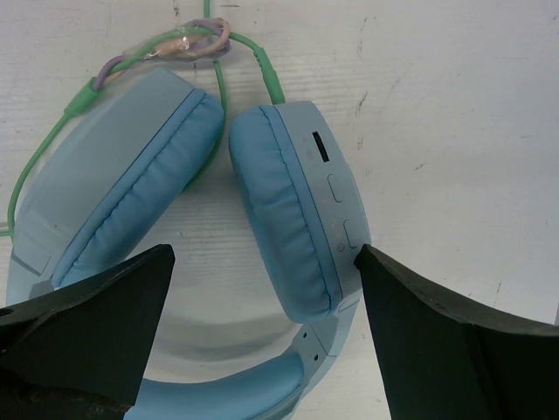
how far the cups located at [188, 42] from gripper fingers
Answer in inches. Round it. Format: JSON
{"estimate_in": 5}
